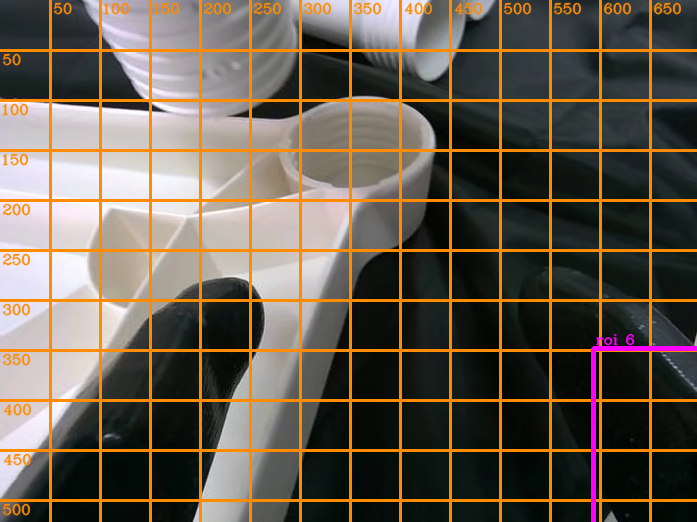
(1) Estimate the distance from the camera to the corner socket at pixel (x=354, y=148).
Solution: Roughly 17.9cm.
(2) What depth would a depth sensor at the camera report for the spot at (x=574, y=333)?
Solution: 7.8cm or so.
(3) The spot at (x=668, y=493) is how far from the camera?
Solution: 6.1cm.
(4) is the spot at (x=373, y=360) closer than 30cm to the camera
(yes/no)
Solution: yes
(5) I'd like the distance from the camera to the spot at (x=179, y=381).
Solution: Estimated at 6.4cm.
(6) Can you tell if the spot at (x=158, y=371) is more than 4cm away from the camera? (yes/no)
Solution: yes
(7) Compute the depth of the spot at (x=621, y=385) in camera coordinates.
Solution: The depth is 6.7cm.
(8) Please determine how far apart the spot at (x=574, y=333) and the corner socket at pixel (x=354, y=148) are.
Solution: approx 12.3cm
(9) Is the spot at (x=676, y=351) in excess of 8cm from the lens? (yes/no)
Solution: no
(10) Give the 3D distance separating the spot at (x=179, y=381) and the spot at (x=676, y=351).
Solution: Straight line: 7.0cm.
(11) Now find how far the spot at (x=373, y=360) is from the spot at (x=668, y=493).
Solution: About 9.6cm apart.
